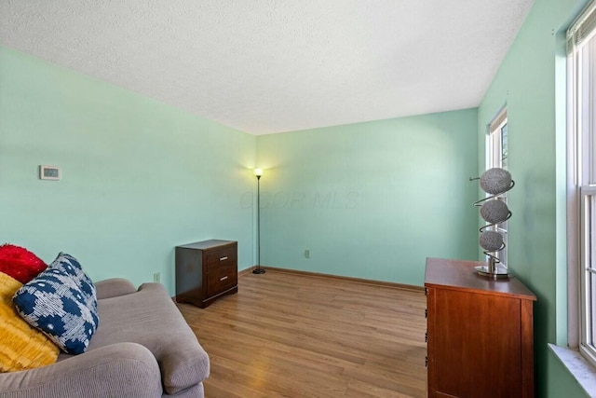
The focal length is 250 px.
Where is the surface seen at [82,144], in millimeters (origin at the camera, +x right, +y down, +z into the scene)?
(-1963, -500, 2307)

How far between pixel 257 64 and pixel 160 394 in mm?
2238

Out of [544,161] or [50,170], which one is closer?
[544,161]

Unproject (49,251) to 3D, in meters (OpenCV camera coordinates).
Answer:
(-2.05, 0.43, 2.09)

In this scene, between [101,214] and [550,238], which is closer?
[550,238]

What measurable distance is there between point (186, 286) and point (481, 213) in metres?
3.01

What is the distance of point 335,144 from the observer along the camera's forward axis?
155 inches

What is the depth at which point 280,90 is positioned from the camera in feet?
8.73

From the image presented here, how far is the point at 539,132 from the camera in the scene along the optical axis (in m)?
1.34

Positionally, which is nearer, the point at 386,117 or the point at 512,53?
the point at 512,53

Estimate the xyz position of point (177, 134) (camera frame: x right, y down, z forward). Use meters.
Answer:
(-1.50, -0.80, 3.15)

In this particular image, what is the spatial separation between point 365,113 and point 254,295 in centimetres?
280

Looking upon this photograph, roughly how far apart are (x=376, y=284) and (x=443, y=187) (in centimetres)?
160

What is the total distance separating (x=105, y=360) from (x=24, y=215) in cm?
176

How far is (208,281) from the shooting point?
9.71 feet

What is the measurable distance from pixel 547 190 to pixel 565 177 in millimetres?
128

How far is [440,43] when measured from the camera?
1833 millimetres

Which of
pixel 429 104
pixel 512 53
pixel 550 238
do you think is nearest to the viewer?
pixel 550 238

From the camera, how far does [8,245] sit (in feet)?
4.75

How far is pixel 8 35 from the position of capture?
1754 mm

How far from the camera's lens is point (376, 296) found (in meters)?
3.21

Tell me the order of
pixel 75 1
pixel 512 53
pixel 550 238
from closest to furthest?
1. pixel 550 238
2. pixel 75 1
3. pixel 512 53

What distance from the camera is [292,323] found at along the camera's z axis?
251 cm
